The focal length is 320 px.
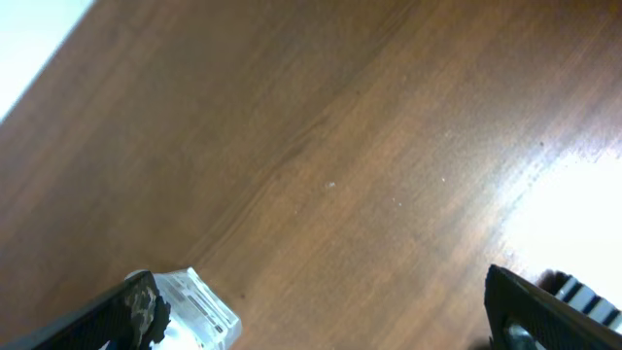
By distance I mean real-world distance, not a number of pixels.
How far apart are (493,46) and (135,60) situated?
497 millimetres

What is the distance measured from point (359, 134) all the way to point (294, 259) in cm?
17.8

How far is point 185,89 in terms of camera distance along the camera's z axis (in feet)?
1.483

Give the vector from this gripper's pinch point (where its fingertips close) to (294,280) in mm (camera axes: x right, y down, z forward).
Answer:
(-16, 99, 301)

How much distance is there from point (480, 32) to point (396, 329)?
378mm

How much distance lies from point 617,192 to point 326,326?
1.196ft

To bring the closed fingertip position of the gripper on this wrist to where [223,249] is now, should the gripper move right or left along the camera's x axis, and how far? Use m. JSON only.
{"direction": "left", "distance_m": 0.112}

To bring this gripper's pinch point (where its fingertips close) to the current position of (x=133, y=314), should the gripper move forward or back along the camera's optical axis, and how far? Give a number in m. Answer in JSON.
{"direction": "back", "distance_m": 0.018}

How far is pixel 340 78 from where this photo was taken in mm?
415

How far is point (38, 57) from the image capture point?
0.488m

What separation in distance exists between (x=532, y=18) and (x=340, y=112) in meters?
0.259

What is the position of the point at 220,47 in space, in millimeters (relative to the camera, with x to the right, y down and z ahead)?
(-126, -182, 450)

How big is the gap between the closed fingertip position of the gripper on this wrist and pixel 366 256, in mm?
306

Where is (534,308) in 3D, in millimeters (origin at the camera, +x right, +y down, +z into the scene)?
(51, 30, 70)

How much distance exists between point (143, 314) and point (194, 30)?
0.469 m

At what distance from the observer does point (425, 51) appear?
1.315 ft

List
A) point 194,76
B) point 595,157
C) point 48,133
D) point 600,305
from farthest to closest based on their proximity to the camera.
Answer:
1. point 48,133
2. point 194,76
3. point 595,157
4. point 600,305

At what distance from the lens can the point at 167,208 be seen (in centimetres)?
43.6

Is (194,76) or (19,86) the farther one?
(19,86)

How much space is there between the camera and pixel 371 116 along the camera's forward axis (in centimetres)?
40.3

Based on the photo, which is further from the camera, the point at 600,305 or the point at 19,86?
the point at 19,86

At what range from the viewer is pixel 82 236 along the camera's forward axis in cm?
45.4

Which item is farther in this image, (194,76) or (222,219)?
(194,76)

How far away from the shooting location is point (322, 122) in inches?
16.25

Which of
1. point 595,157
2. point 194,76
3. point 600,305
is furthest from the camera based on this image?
point 194,76

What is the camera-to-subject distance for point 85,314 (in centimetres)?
6.8

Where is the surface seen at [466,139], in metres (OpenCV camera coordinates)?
(0.192, -0.042, 0.381)
